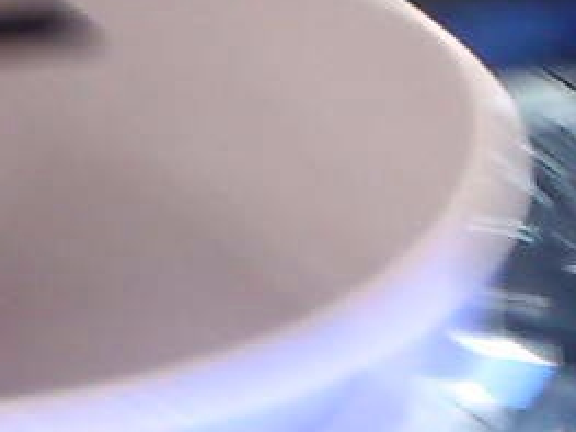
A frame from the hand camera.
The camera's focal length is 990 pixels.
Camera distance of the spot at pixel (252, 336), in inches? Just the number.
13.5
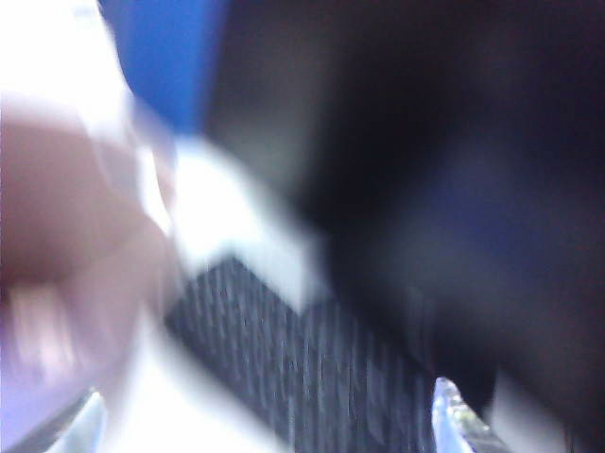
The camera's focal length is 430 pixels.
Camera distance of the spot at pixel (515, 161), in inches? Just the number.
10.1
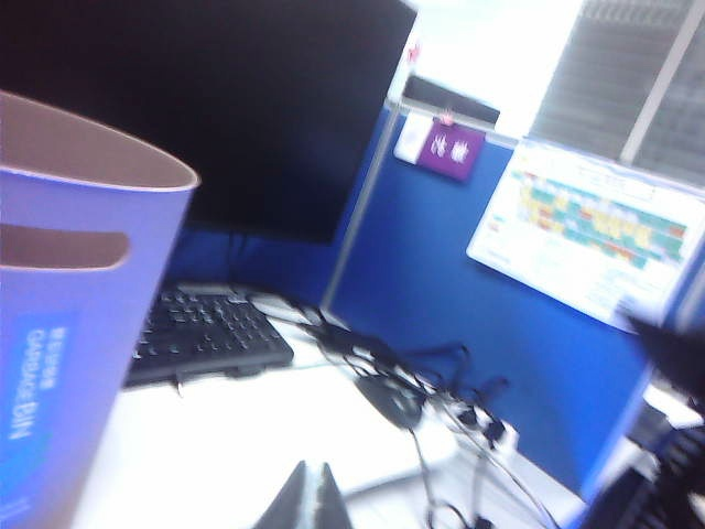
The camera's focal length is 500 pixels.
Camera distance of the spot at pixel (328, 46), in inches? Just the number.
25.0
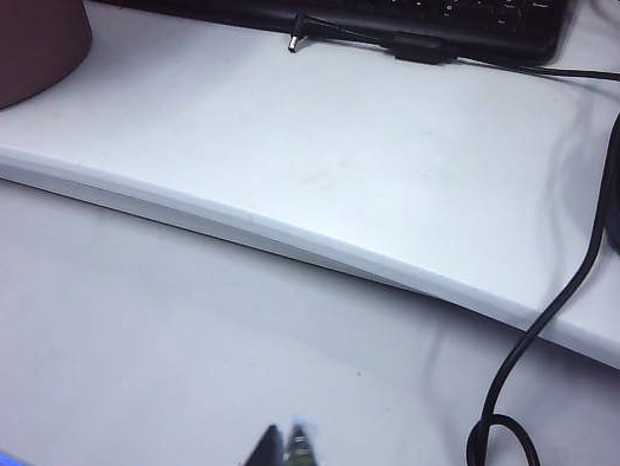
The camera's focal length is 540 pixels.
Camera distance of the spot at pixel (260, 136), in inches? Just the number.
13.1
